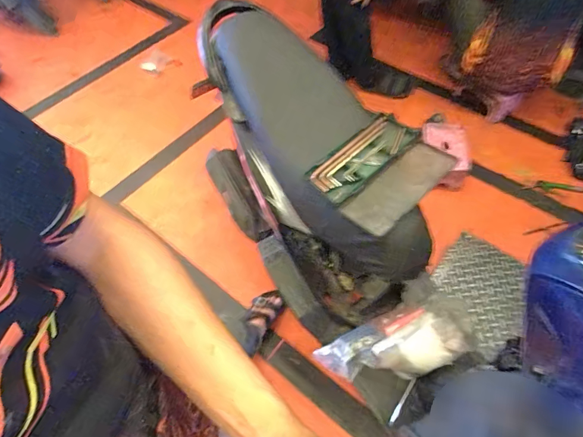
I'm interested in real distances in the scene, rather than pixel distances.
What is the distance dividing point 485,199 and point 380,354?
1.049 m

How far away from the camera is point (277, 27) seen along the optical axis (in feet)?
3.315

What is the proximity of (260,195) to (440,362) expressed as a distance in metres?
0.591

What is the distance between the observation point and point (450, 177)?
1.637m

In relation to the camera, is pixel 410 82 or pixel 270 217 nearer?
pixel 270 217

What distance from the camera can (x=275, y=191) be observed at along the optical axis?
84.3 cm

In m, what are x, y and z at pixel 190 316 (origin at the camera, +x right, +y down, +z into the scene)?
(-0.089, 0.087, 0.319)

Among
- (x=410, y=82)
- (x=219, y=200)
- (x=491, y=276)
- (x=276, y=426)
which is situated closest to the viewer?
(x=276, y=426)

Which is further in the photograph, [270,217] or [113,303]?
[270,217]

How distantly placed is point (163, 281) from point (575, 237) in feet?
1.424

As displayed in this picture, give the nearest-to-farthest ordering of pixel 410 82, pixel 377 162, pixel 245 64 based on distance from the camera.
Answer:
pixel 377 162
pixel 245 64
pixel 410 82

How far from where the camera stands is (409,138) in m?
0.751

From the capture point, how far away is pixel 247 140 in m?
0.886

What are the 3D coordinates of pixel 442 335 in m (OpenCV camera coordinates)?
(0.358, 0.278, 0.855)

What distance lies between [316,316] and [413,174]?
1.777 ft

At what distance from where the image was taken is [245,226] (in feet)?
4.063

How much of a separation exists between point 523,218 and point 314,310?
3.466 ft

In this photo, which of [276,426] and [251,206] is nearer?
[276,426]

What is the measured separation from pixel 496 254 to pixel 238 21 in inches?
51.69

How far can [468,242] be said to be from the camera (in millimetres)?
1543

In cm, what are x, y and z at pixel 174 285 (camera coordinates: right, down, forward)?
(-10.5, 6.0, 32.5)

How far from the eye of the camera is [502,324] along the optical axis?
53.70 inches

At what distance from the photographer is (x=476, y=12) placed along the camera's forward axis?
1443mm
